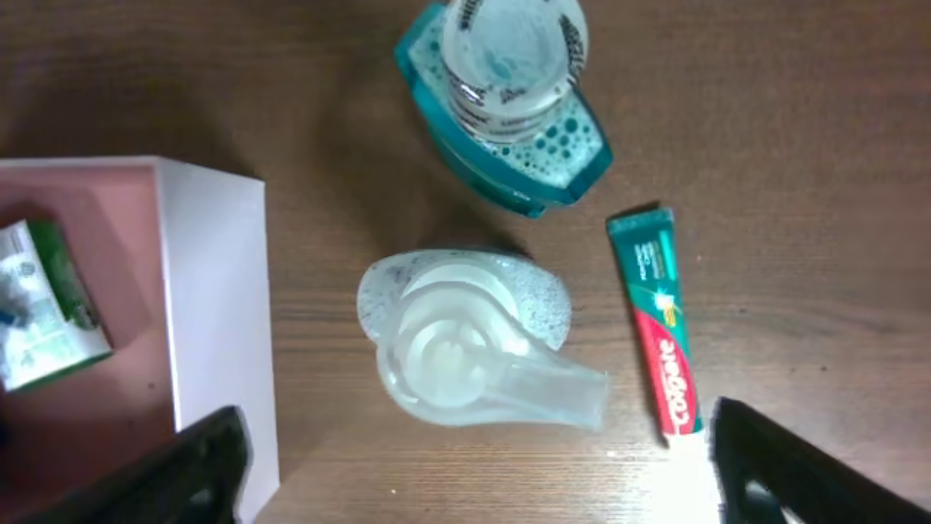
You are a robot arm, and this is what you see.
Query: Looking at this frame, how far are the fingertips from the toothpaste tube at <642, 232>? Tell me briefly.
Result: 7.9 inches.
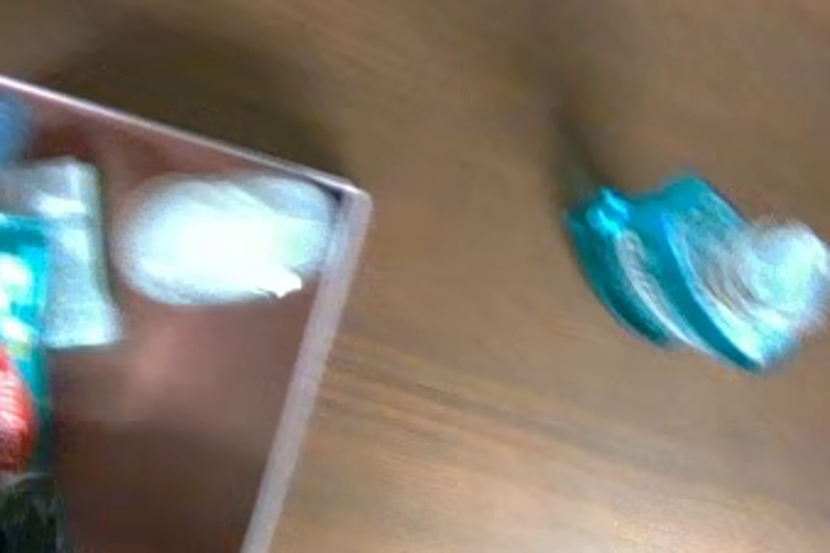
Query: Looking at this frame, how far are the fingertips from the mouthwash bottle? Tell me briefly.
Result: 7.4 inches.
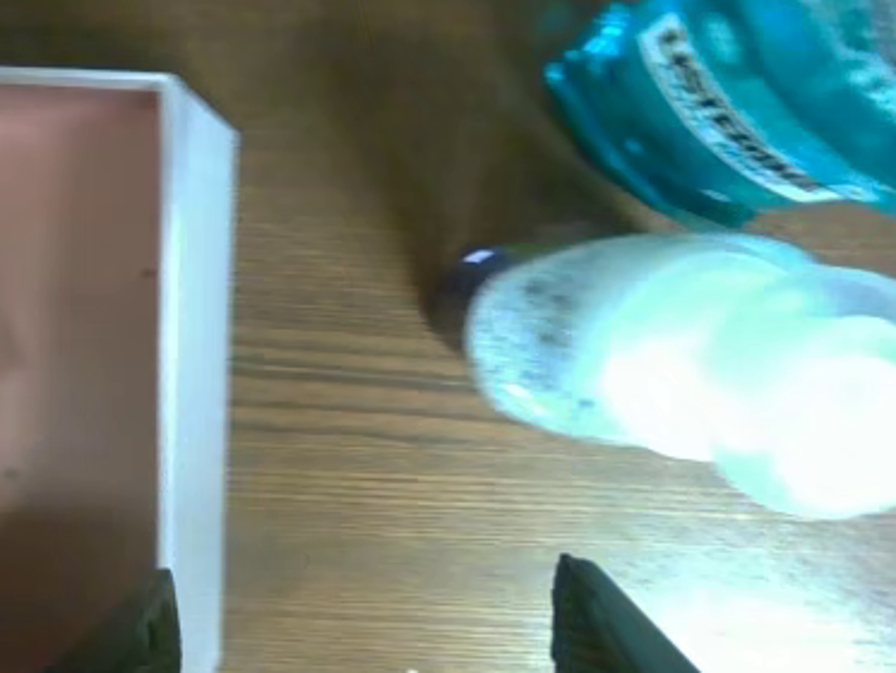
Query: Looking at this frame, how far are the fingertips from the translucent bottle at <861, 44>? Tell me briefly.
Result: 4.8 inches.
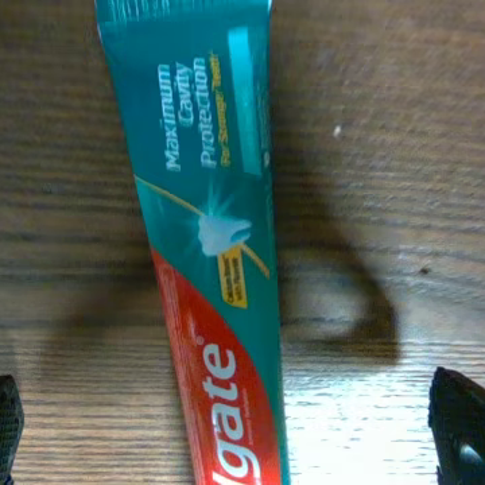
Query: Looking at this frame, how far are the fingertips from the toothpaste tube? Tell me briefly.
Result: 2.9 inches.
